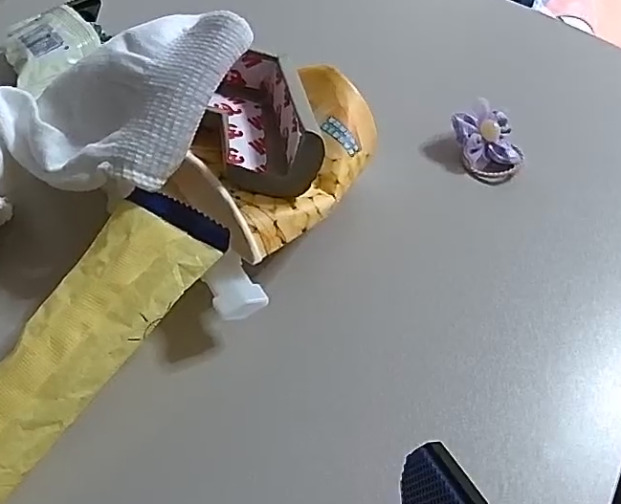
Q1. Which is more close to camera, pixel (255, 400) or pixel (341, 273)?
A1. pixel (255, 400)

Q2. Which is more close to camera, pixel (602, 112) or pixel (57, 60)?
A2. pixel (57, 60)

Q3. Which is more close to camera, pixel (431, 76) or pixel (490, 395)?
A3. pixel (490, 395)

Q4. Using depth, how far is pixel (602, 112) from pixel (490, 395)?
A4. 24.1 centimetres

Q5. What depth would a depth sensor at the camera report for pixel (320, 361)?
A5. 21.3 centimetres

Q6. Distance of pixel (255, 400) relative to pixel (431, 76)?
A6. 24.2 centimetres

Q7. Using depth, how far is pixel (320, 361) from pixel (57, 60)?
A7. 21.7 centimetres

